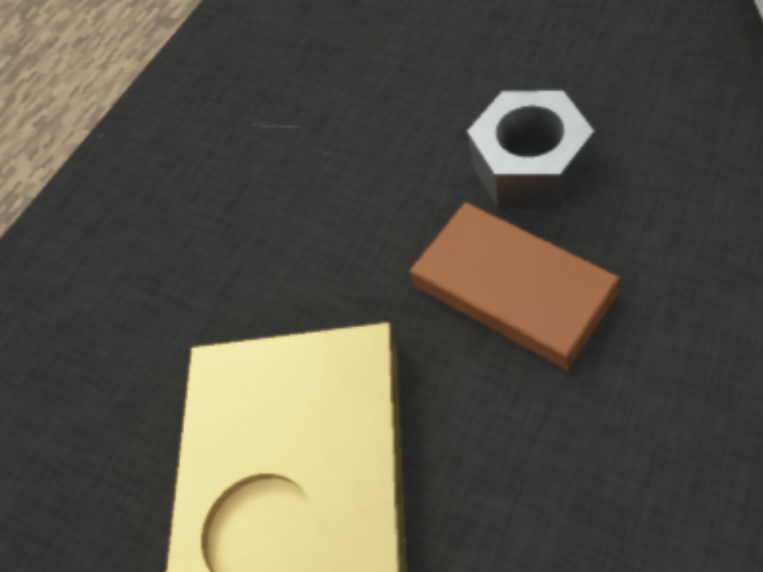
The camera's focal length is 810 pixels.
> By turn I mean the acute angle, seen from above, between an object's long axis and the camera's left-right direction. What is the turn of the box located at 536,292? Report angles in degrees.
38 deg
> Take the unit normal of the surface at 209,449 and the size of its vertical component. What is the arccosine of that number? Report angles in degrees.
0 deg
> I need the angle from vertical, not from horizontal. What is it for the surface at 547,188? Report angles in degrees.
0 deg
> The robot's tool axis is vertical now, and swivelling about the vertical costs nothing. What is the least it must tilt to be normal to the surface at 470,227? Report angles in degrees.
0 deg
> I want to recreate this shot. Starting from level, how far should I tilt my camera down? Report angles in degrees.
56 deg
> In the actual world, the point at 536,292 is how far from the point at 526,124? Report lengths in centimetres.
7.3 cm
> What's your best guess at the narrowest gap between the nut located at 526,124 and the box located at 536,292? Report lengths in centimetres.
0.9 cm
